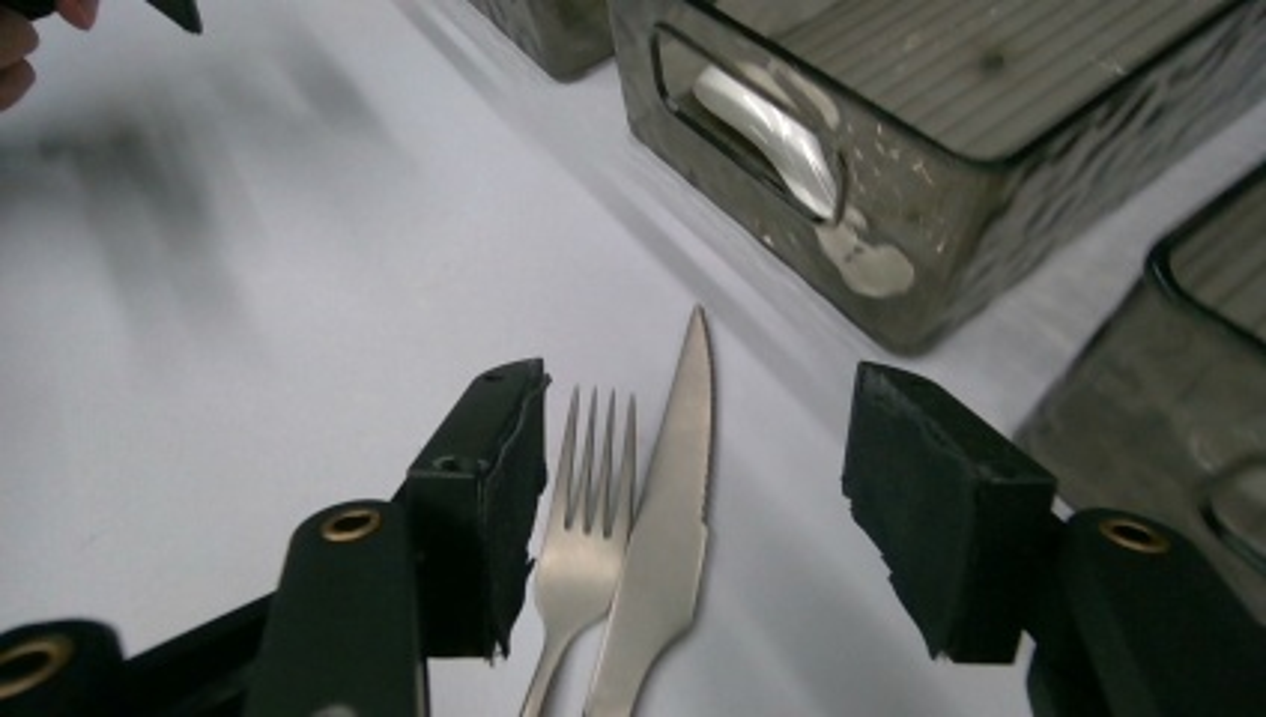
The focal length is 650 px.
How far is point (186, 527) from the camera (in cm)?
20.2
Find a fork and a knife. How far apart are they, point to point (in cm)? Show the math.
Fork: at (592, 524), depth ≈ 18.1 cm
Knife: at (658, 593), depth ≈ 16.8 cm
Difference across the image ≈ 2.3 cm
Depth difference = 18.1 − 16.8 = 1.3 cm
Straight-line distance = √(difference across the image² + depth difference²) = √(2.3² + 1.3²) = 2.6 cm
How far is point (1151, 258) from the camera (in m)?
0.115
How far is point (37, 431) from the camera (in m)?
0.232
